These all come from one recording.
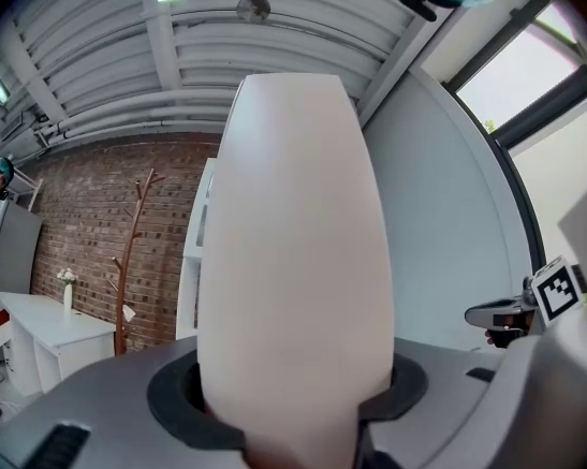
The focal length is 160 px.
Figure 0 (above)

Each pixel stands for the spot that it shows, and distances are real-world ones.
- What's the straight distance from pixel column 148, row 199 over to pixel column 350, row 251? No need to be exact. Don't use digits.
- One thousand five hundred ninety-four millimetres
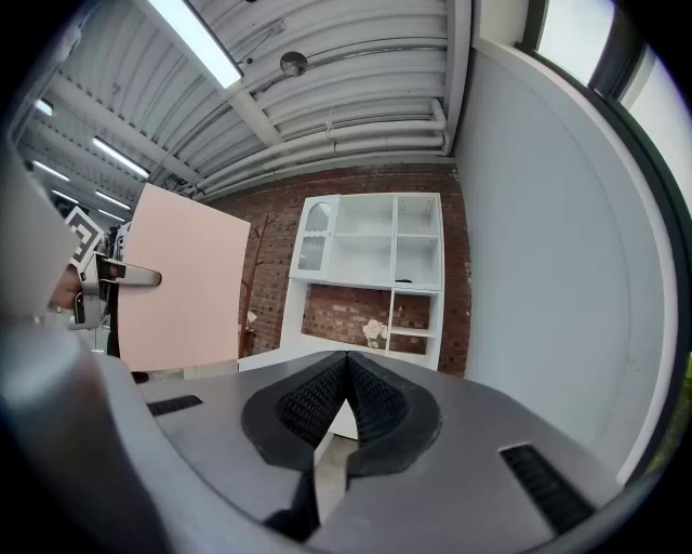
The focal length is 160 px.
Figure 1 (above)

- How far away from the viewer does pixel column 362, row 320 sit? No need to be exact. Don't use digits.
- One thousand two hundred thirty-four millimetres
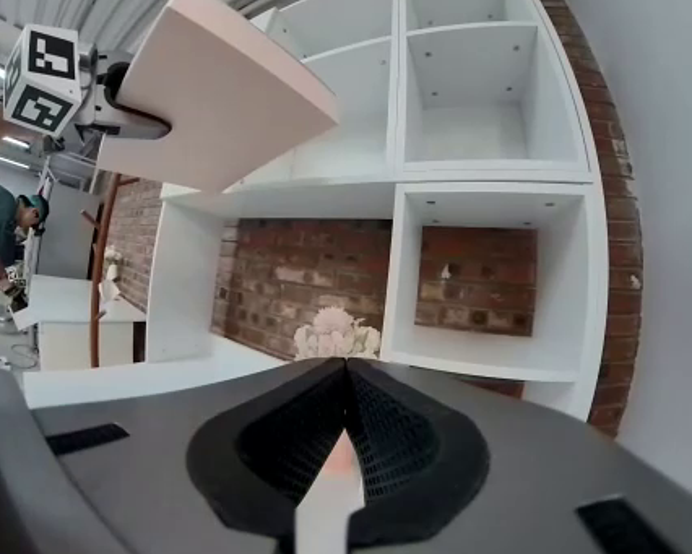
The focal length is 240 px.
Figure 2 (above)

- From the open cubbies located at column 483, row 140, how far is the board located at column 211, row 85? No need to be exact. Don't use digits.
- Five hundred eighty-seven millimetres
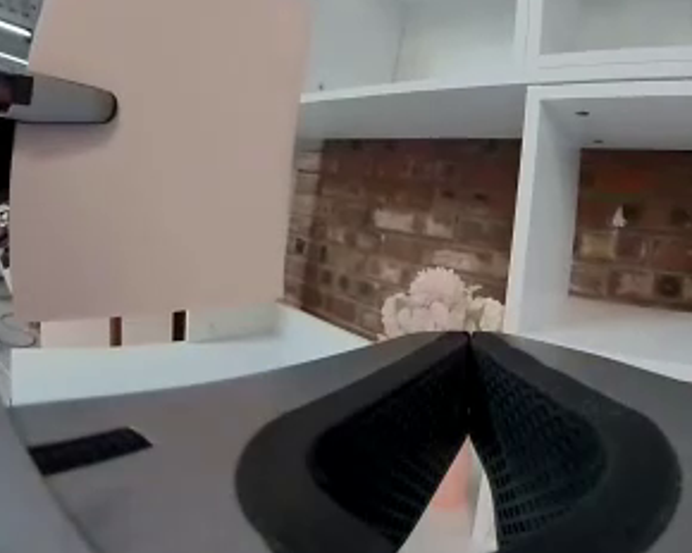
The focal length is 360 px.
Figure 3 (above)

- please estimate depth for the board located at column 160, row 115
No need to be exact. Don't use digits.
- Two hundred eighty-one millimetres
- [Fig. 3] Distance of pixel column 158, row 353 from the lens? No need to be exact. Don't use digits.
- Seven hundred ninety-six millimetres
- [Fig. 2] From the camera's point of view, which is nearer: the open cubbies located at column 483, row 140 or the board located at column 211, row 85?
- The board
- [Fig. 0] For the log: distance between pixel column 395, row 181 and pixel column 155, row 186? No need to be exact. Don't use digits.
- One thousand nine hundred forty-four millimetres
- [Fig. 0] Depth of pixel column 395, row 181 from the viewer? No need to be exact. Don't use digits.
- One thousand one hundred fifteen millimetres
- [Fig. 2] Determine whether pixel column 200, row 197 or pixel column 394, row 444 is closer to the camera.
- Pixel column 394, row 444
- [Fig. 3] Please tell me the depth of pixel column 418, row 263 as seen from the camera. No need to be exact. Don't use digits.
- Seven hundred sixty-nine millimetres
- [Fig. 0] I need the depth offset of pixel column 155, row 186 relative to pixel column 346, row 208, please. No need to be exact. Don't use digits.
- One thousand twenty-six millimetres
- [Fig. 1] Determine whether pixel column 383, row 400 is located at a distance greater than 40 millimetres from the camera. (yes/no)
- Yes
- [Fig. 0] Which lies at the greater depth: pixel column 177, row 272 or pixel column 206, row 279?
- Pixel column 177, row 272
